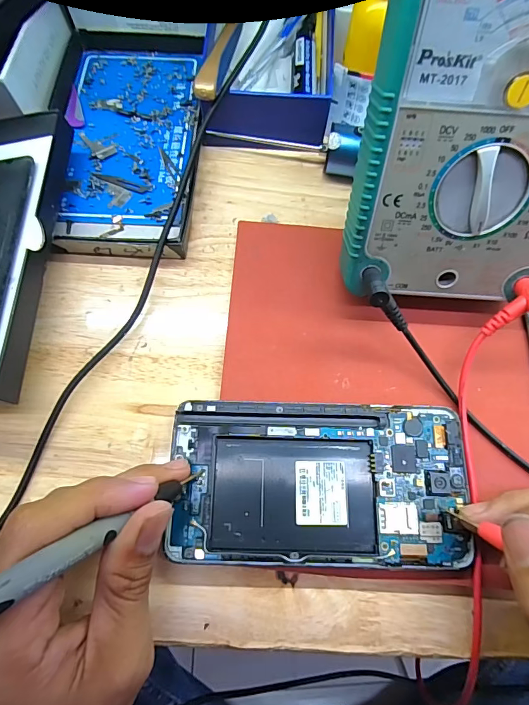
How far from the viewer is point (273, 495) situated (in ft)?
0.674

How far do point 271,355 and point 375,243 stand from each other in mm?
80

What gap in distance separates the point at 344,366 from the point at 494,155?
0.118 metres

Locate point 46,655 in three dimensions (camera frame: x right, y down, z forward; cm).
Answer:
(-7.1, 9.8, 13.3)

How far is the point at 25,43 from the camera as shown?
25.4cm

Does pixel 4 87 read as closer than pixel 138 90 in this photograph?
Yes

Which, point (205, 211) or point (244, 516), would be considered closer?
point (244, 516)

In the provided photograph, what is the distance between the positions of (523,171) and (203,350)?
17.7 cm

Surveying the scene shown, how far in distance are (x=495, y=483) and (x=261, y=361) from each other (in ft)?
0.445

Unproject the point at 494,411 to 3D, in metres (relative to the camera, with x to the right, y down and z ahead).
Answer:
(0.125, 0.032, 0.222)

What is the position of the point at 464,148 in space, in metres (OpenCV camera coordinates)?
(0.083, -0.085, 0.171)

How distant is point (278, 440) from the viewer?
21.2 centimetres

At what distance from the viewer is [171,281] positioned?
0.251m

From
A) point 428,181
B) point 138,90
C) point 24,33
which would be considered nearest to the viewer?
point 428,181

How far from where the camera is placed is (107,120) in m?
0.281

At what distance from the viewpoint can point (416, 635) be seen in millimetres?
196

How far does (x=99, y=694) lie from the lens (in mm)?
144

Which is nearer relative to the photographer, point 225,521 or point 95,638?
point 95,638

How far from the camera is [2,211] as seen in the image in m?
0.246

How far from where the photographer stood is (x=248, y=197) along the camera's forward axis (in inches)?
10.72

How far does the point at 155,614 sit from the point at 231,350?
0.447 feet

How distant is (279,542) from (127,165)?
0.245 metres

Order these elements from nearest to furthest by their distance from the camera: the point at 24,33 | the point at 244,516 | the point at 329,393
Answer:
the point at 244,516 < the point at 329,393 < the point at 24,33
